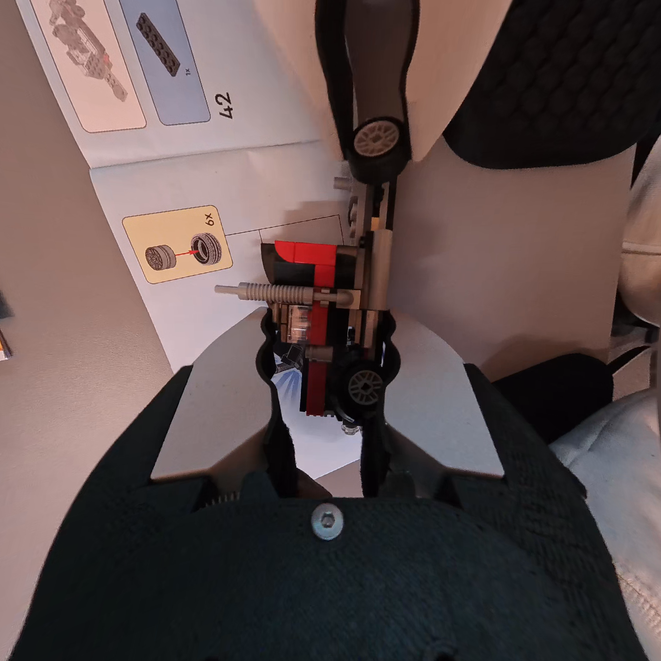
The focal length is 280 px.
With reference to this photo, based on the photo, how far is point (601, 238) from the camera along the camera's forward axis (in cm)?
22.9

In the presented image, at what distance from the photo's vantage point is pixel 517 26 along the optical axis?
0.14 m

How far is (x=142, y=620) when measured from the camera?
39mm

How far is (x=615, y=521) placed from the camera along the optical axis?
16.4cm

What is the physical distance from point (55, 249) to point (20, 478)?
111 mm

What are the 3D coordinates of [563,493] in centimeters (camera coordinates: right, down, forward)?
(4.8, 3.3, 5.7)

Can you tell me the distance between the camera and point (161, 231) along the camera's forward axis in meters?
0.13

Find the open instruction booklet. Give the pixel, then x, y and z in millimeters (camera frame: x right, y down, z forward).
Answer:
(200,186), at (-61, -68, 131)

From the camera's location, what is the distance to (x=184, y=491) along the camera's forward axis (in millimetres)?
58

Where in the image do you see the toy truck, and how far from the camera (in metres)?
(322, 322), 0.114 metres

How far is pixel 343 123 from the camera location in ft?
0.29

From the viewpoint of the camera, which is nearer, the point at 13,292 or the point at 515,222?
the point at 13,292

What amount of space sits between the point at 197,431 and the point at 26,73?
0.15 metres

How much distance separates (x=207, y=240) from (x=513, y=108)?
0.598 ft

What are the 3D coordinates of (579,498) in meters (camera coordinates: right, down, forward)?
(0.050, 0.034, 0.056)

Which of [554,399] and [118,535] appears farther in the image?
[554,399]

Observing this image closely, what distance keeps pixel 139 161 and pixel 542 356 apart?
0.30m

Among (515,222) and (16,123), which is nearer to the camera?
(16,123)

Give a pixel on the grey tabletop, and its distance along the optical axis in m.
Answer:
(53,322), 0.125 m

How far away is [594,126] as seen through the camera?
0.573 feet
